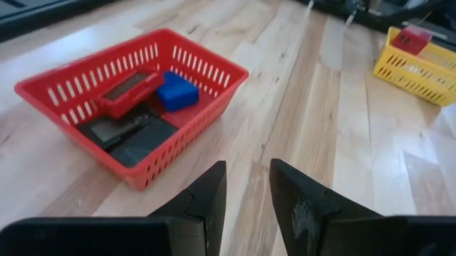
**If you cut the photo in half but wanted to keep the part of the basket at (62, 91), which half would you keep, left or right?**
left

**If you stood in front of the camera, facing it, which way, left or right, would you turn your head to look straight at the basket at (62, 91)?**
right

